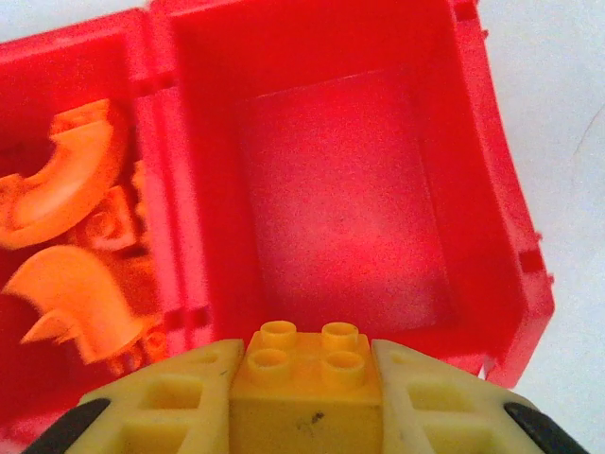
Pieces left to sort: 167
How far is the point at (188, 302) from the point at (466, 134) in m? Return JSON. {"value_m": 0.12}
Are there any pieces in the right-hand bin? No, the right-hand bin is empty.
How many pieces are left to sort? 167 pieces
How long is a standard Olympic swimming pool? An Olympic swimming pool is 50 metres long.
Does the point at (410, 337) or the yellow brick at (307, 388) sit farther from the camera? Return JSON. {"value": "point at (410, 337)"}
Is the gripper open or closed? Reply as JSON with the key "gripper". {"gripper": "closed"}
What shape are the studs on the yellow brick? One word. Round
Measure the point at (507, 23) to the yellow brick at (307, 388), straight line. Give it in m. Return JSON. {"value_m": 0.22}
